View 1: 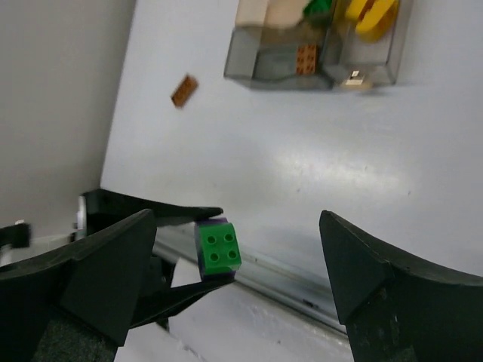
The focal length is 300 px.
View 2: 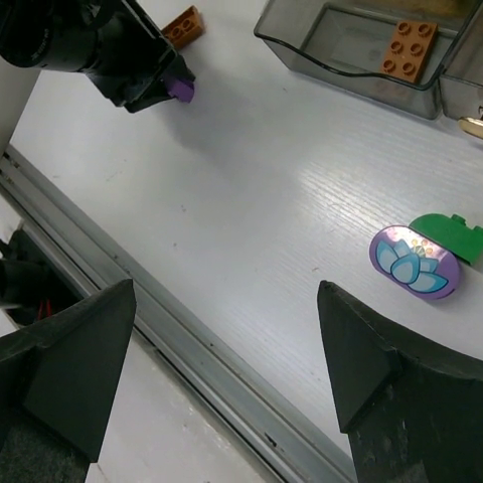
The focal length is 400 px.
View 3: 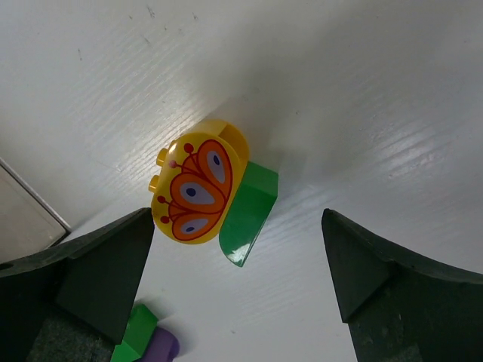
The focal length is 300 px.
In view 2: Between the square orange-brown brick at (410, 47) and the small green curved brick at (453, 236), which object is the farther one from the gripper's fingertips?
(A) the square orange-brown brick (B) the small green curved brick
A

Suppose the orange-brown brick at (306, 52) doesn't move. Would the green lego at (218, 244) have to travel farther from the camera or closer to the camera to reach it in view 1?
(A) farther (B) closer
A

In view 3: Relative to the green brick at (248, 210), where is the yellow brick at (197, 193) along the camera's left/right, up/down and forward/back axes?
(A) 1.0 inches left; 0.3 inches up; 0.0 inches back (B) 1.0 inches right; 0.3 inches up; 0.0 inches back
A

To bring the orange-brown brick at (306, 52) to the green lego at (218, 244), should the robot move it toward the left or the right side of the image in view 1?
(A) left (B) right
A

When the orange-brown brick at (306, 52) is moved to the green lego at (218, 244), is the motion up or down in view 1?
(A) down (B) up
A

